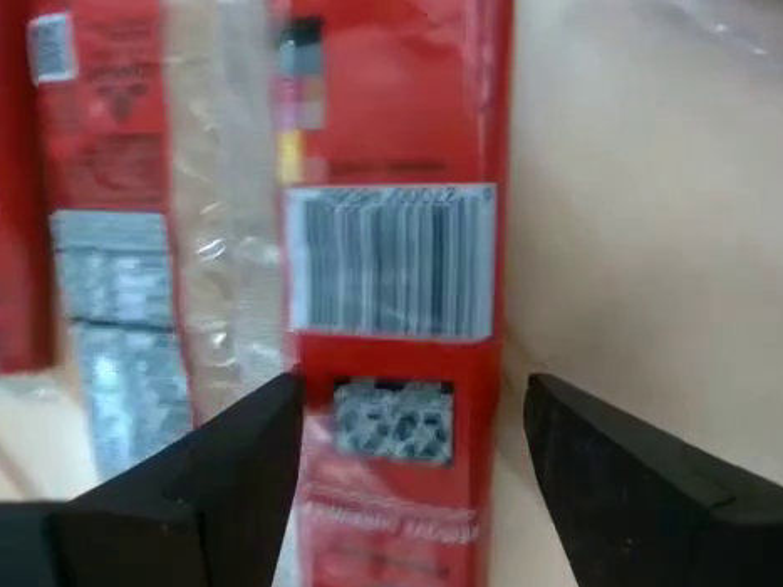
the barcode @ (391, 244) breadth (centimeters): 3.7
camera-to-barcode @ (391, 244) distance (centimeters): 9.7
depth at the red popcorn bag @ (391, 83) (centimeters): 9.1
